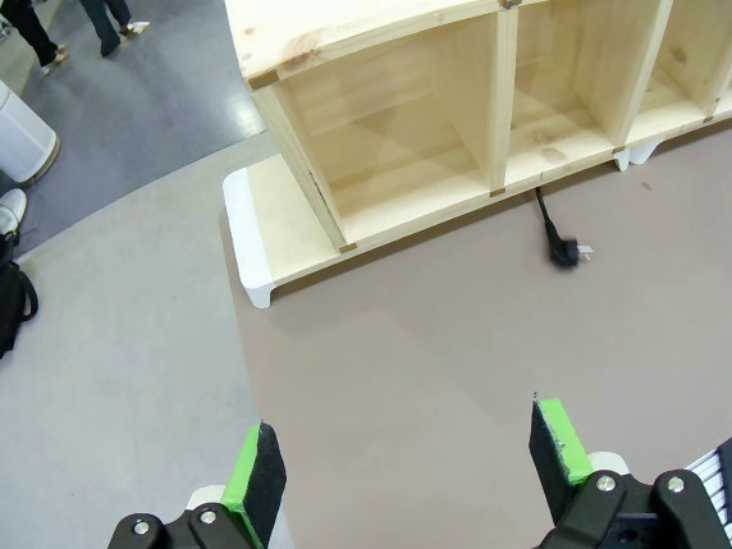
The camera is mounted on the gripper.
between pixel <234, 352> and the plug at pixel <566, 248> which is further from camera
Measured from the camera, the farther of pixel <234, 352> and the plug at pixel <566, 248> is pixel <234, 352>.
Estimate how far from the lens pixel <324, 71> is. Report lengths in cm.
In camera coordinates, pixel <324, 71> has a depth of 52.6 cm.
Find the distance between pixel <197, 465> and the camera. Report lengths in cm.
Along the camera's viewing axis, pixel <197, 465> is 133.5 cm out.
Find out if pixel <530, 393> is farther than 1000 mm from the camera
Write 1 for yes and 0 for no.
0
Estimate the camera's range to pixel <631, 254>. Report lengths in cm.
Pixel <631, 254> sits 53.9 cm from the camera.
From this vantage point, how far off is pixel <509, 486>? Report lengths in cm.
Seen from the camera, pixel <509, 486> lies at a depth of 46.2 cm.
